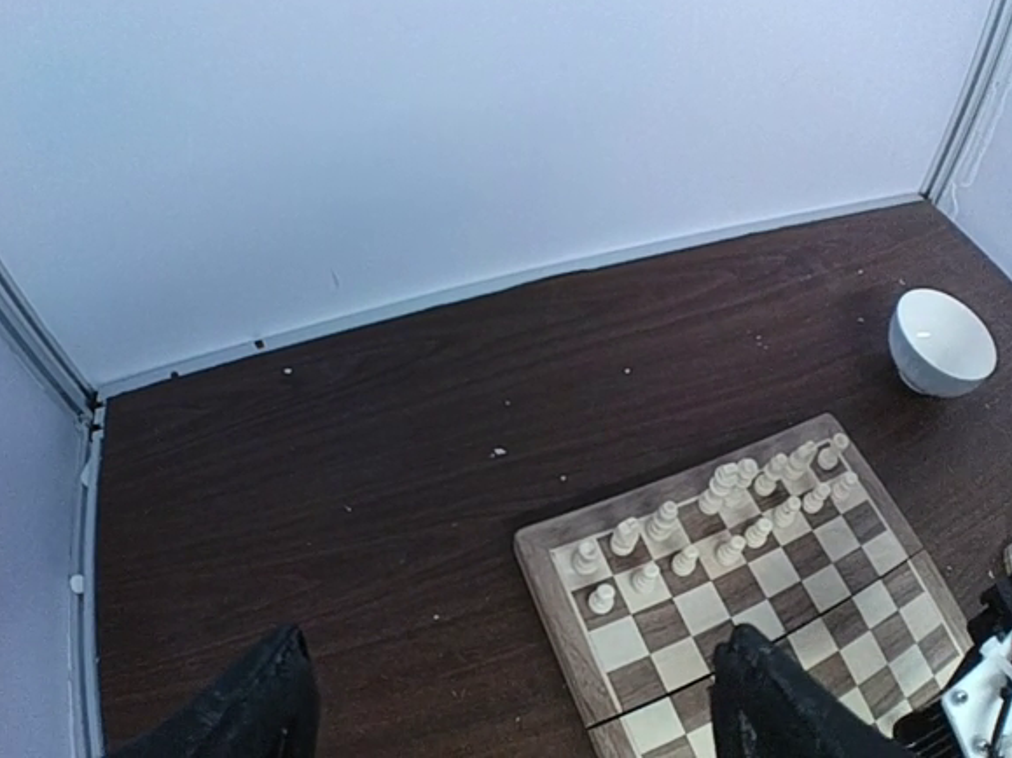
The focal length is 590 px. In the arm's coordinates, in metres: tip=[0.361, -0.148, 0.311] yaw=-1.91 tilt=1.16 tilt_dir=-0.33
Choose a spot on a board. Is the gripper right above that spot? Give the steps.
Board: at (630, 657)
Going straight down, the gripper lands: below the image
Offset right in the image ≈ 0.069 m
Offset up in the image ≈ 0.063 m
Image right, in the arm's axes = (cos(yaw), sin(yaw)) = (cos(-1.91), sin(-1.91)) = (-0.333, -0.943)
Image up, in the arm's axes = (-sin(yaw), cos(yaw)) = (0.943, -0.333)
Move = offset right × image right + offset up × image up = 0.069 × (-0.333, -0.943) + 0.063 × (0.943, -0.333) = (0.036, -0.086) m
Goal = tip + move = (0.361, -0.148) + (0.036, -0.086) = (0.397, -0.234) m
Distance to move = √(0.036² + (-0.086)²) = 0.093 m
Lined up (within 0.02 m)? 0.093 ≥ 0.02, so no
